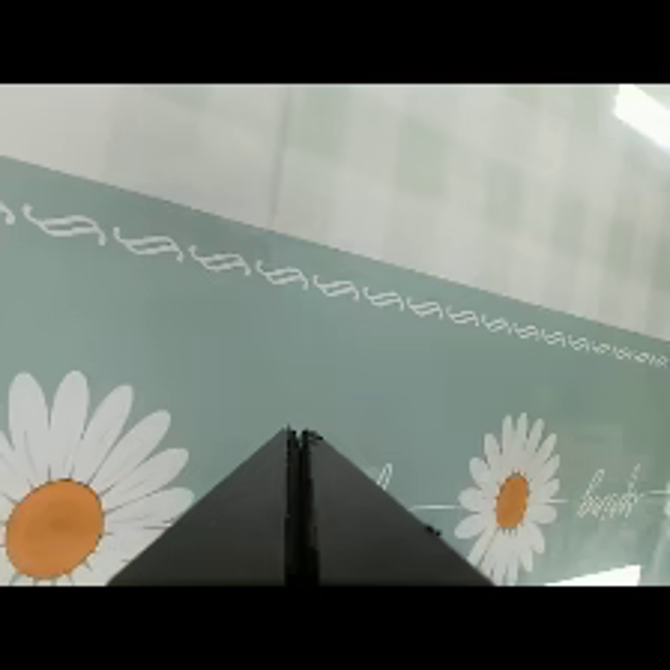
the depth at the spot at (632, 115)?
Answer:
53.3 cm.
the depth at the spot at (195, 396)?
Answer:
31.0 cm.
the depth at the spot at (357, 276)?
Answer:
36.6 cm.
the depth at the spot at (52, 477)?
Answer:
27.1 cm.
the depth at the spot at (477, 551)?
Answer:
46.2 cm.
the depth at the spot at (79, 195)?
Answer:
26.7 cm.
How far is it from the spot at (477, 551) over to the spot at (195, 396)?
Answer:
24.5 cm.
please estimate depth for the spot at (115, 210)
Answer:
27.7 cm.
